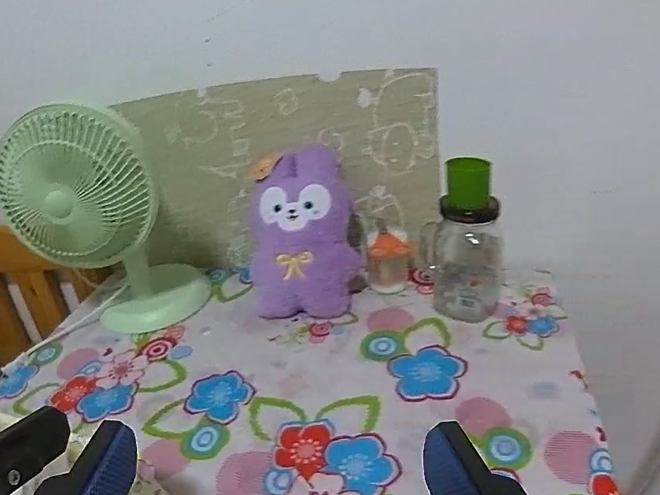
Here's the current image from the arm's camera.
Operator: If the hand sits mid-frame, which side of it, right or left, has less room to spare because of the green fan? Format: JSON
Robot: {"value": "left"}
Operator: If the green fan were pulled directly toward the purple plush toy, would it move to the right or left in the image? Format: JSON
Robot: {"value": "right"}
